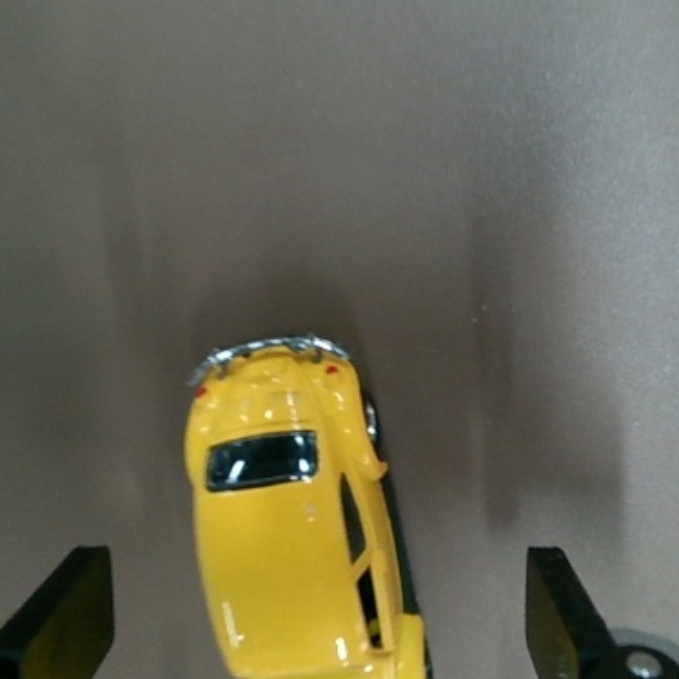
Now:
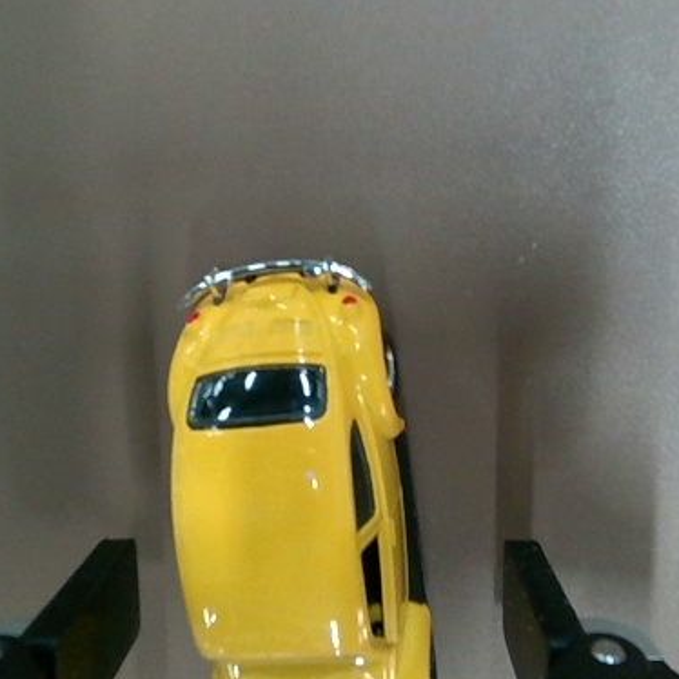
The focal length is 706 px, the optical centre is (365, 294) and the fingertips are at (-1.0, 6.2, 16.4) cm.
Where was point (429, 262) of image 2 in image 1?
[400, 301]
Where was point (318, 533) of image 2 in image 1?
[319, 573]
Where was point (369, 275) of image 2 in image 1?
[346, 342]
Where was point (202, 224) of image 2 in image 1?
[204, 296]
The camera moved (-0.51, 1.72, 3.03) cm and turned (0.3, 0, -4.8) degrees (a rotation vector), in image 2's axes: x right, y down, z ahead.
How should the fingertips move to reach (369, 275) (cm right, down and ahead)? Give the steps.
Match in image 1: (346, 342)
Lens distortion: small
Corrected for the turn = (346, 342) rotated by (-0.3, 0, 4.8) degrees = (342, 344)
Shift in y = 344 - 275 = 69 px
Pixels from centre = 344 - 294 = 50 px
Depth = (focal length * move down - pixels from centre * move ahead) / shift = (706 * 1.72 - 50 * 3.03) / 69 = (1214.32 - 151.5) / 69 = 1062.82 / 69 = 15.4 cm
Right of the camera = (x - centre x) * depth / focal length = (369 - 365) * 15.4 / 706 = 0.1 cm
Down from the camera = (y - centre y) * depth / focal length = (275 - 294) * 15.4 / 706 = -0.4 cm
From the fingertips = (right, down, depth) - fingertips = (0.1, -0.4, 15.4) - (-1.0, 6.2, 16.4) = (1.1, -6.6, -1.0) cm
Between the fingers? no
